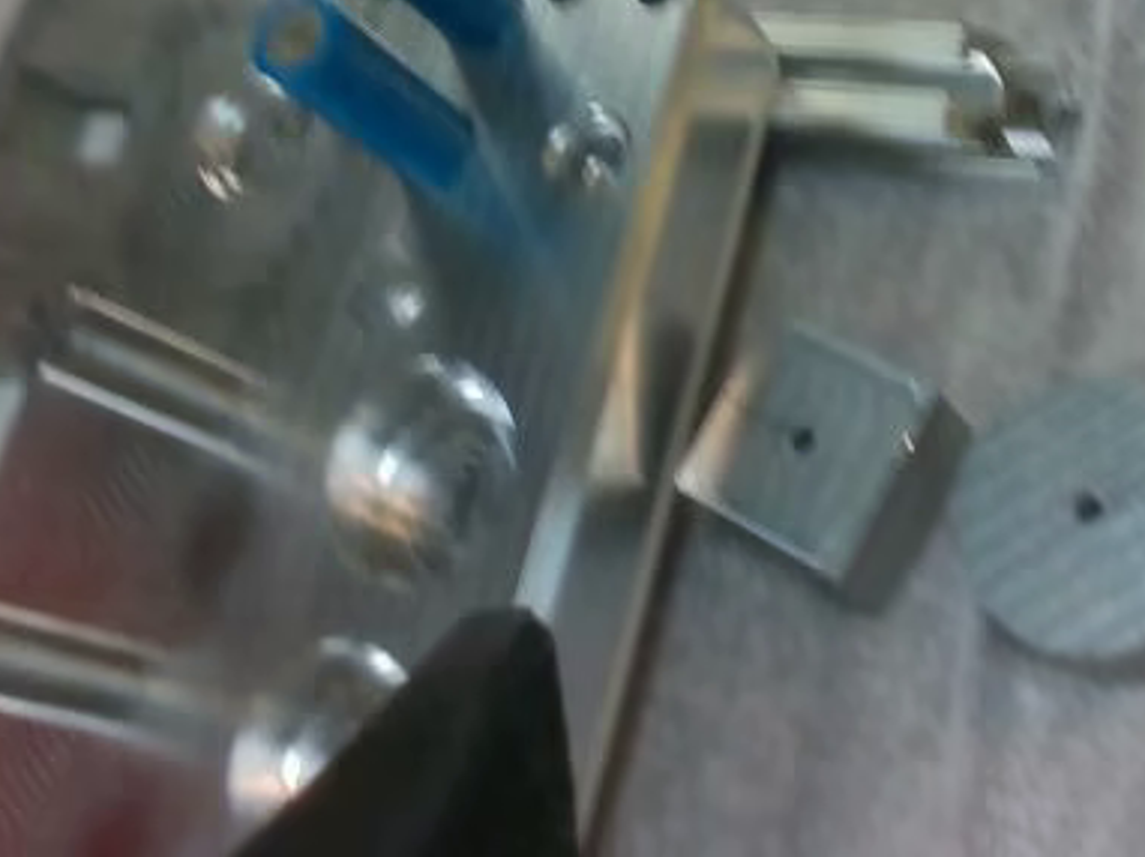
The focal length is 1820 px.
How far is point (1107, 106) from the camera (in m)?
0.38
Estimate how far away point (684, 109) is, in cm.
35.7
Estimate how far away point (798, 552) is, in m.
0.33
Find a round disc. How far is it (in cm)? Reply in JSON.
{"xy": [1089, 498], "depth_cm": 32.0}
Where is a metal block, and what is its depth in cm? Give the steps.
Pixel: (825, 450)
Edge pixels: (720, 390), (935, 522)
Size in the image = √((935 - 720)² + (522 - 390)²) = 252 px
Real size ≈ 4.8 cm
Distance from the camera = focal length · real size / size in the image = 1820 · 4.8 / 252 = 34.7 cm
